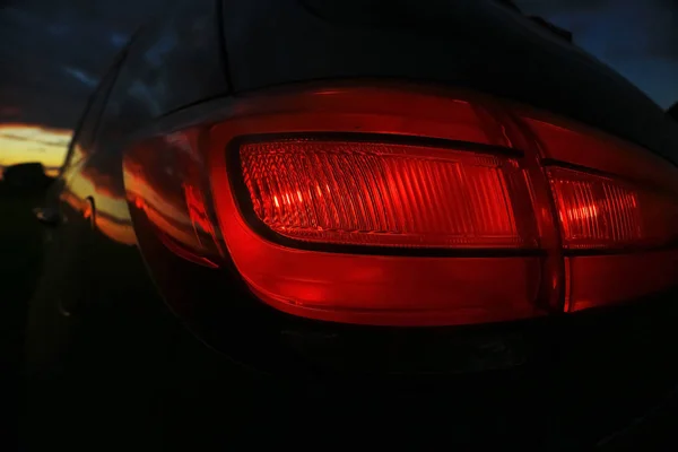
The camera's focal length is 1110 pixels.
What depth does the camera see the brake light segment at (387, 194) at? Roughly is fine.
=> I'd say 79 cm.
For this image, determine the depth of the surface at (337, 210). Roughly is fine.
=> 78 cm from the camera.
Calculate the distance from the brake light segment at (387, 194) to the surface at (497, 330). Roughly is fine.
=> Estimated: 13 cm.
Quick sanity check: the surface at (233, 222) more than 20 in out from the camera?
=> yes
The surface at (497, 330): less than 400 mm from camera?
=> no
